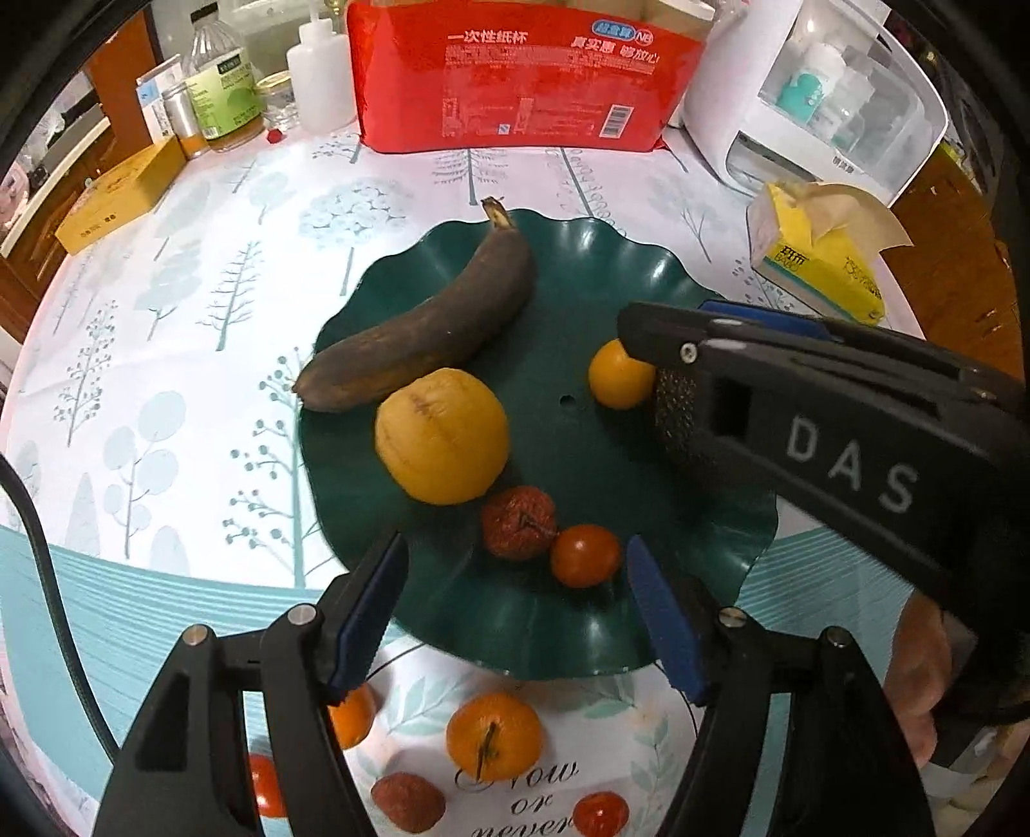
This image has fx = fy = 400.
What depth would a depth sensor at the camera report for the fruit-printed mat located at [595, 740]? 14.2 centimeters.
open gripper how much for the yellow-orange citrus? 4.7 centimeters.
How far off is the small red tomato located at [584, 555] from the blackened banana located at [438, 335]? 10.7 centimeters.
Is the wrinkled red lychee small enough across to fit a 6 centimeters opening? Yes.
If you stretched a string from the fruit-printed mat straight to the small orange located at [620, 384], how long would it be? 16.7 centimeters.
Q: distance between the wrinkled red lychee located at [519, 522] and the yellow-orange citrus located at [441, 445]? 4.2 centimeters.
